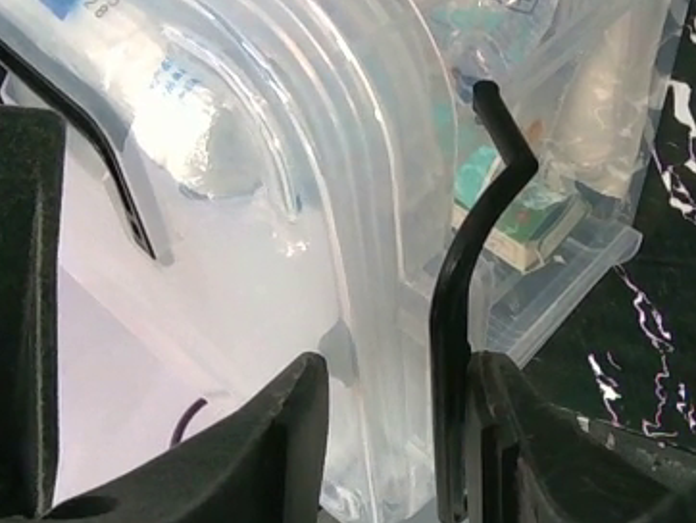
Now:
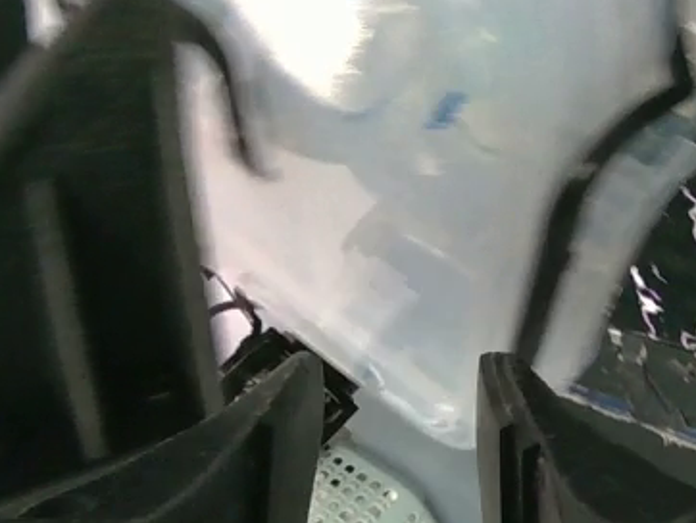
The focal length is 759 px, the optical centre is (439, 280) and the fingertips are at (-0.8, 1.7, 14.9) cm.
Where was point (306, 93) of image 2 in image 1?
[177, 182]
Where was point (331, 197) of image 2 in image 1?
[225, 277]
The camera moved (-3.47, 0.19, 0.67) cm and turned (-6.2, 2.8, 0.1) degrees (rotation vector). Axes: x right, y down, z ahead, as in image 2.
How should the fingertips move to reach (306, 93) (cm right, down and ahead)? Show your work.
Match in image 1: (177, 182)
Lens distortion: small
Corrected for the turn = (177, 182) rotated by (6.2, -2.8, -0.1) degrees = (129, 95)
Shift in x = 129 - 306 = -177 px
Pixels from centre = 129 - 439 = -310 px
Depth = (focal length * move right - pixels from centre * move ahead) / shift = (759 * (-3.47) - (-310) * 0.67) / (-177) = (-2633.73 - (-207.7)) / (-177) = -2426.03 / (-177) = 13.7 cm
Right of the camera = (x - centre x) * depth / focal length = (306 - 439) * 13.7 / 759 = -2.4 cm
Down from the camera = (y - centre y) * depth / focal length = (93 - 280) * 13.7 / 759 = -3.4 cm
From the fingertips = (right, down, depth) - fingertips = (-2.4, -3.4, 13.7) - (-0.8, 1.7, 14.9) = (-1.6, -5.1, -1.2) cm
Would closing now pinch that exact spot? no
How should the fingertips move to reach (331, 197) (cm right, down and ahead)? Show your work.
Match in image 1: (225, 277)
Lens distortion: small
Corrected for the turn = (225, 277) rotated by (6.2, -2.8, -0.1) degrees = (183, 194)
Shift in x = 183 - 331 = -148 px
Pixels from centre = 183 - 439 = -256 px
Depth = (focal length * move right - pixels from centre * move ahead) / shift = (759 * (-3.47) - (-256) * 0.67) / (-148) = (-2633.73 - (-171.52)) / (-148) = -2462.21 / (-148) = 16.6 cm
Right of the camera = (x - centre x) * depth / focal length = (331 - 439) * 16.6 / 759 = -2.4 cm
Down from the camera = (y - centre y) * depth / focal length = (197 - 280) * 16.6 / 759 = -1.8 cm
From the fingertips = (right, down, depth) - fingertips = (-2.4, -1.8, 16.6) - (-0.8, 1.7, 14.9) = (-1.6, -3.5, 1.7) cm
Would closing now pinch that exact spot? no
